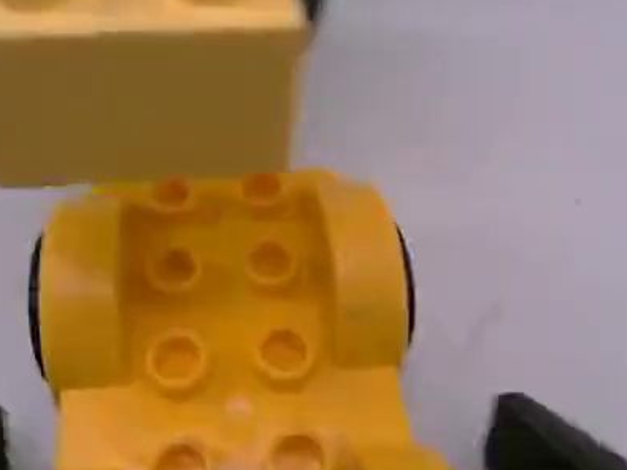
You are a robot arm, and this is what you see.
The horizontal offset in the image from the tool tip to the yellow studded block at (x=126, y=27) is 1.1 centimetres to the left.
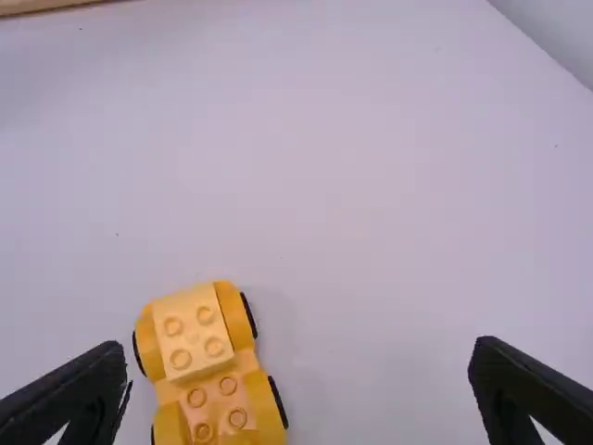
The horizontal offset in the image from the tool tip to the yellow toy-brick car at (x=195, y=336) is 5.0 centimetres to the left.
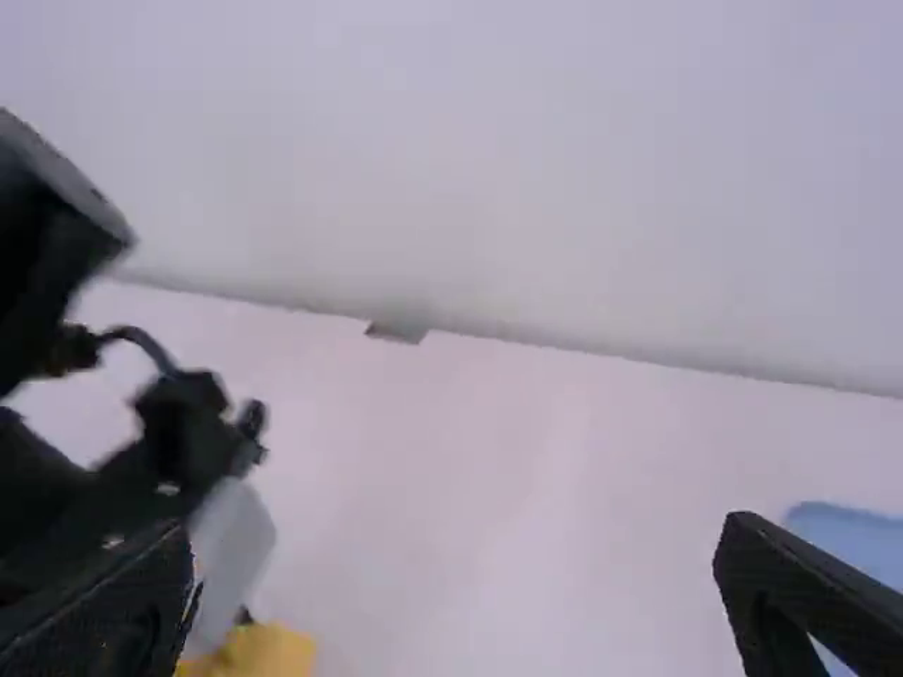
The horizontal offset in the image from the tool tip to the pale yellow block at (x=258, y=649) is 7.6 centimetres to the left.
